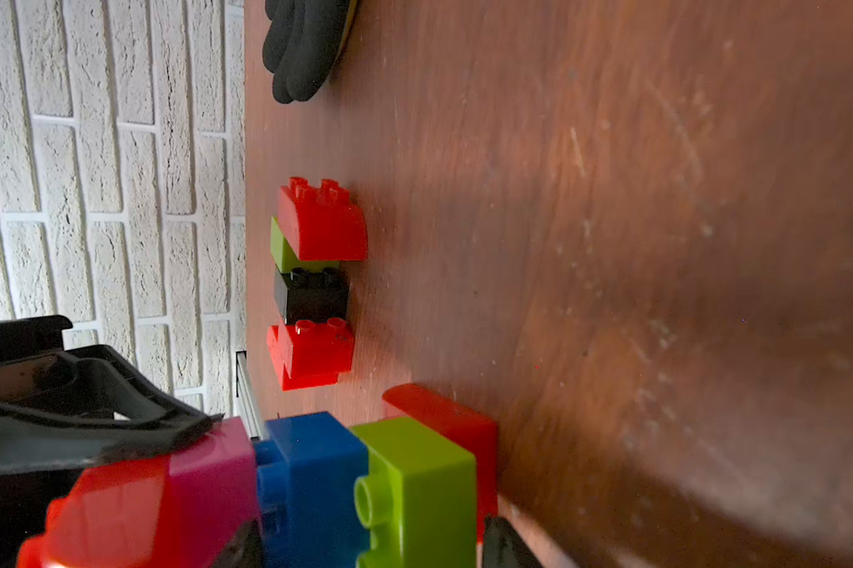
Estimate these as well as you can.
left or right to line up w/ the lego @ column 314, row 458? left
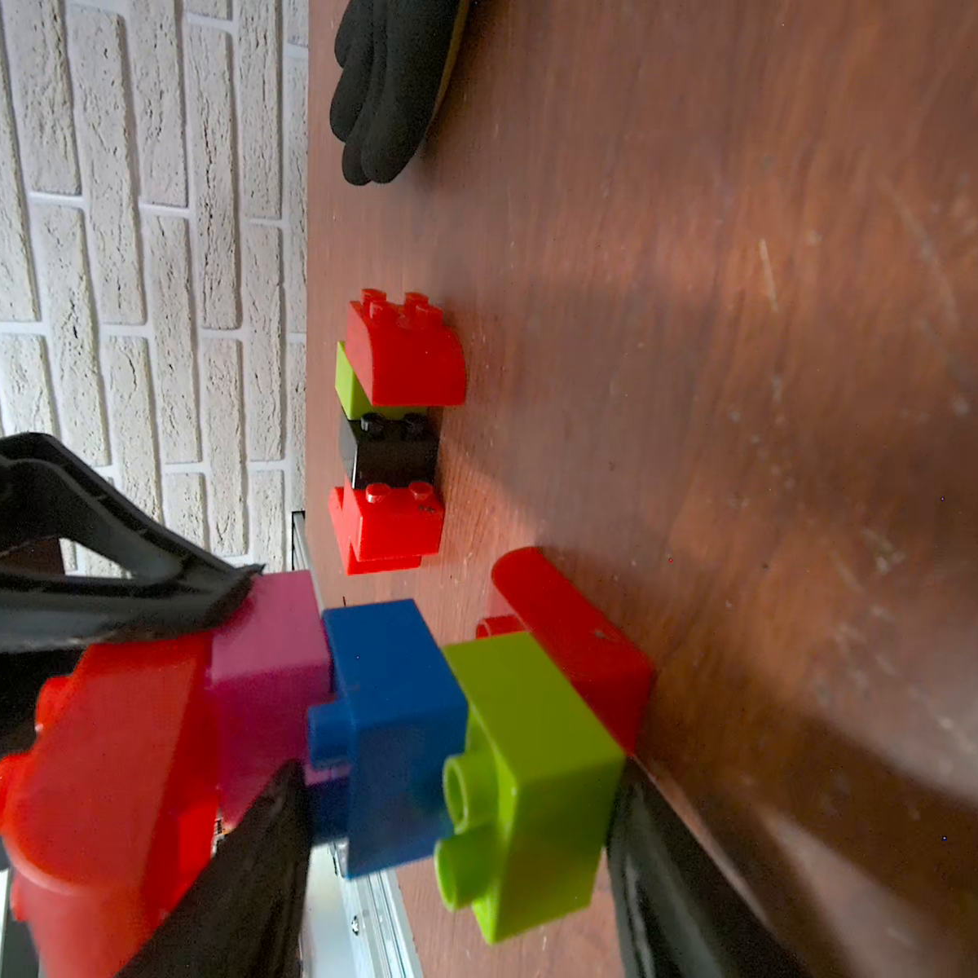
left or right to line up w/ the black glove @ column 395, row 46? left
